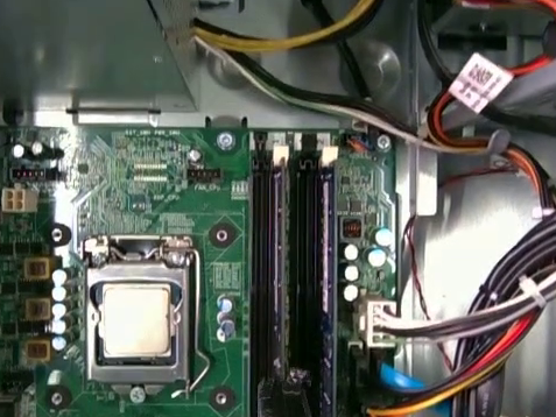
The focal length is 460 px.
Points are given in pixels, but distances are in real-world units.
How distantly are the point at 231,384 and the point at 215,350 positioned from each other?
18 mm

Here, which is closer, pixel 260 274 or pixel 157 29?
pixel 157 29

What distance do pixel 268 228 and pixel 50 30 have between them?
11.9 centimetres

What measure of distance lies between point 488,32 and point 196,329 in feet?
0.641

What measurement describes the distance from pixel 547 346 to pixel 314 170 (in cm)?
15.5

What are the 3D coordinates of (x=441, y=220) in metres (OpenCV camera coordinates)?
(0.082, 0.006, 0.236)

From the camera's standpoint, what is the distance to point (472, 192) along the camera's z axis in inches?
9.36

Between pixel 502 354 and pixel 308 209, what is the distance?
0.305 feet

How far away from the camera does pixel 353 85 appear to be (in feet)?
0.747

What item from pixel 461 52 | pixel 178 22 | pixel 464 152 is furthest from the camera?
pixel 461 52

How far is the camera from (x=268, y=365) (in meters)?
0.208

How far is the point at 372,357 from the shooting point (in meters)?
0.202

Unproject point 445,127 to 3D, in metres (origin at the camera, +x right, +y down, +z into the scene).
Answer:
(0.069, -0.033, 0.194)

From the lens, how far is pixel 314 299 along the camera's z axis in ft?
0.675

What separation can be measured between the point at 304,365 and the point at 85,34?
0.519 ft

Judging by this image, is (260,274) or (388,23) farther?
(388,23)

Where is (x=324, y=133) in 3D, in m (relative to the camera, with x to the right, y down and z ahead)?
(0.021, -0.035, 0.216)

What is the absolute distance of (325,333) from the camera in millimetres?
194

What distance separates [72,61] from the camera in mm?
146

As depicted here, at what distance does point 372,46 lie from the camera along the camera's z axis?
0.229 metres

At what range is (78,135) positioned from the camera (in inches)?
8.15

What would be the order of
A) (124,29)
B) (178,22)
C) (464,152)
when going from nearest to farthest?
(124,29) < (178,22) < (464,152)

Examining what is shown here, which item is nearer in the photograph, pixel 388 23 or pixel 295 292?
pixel 295 292
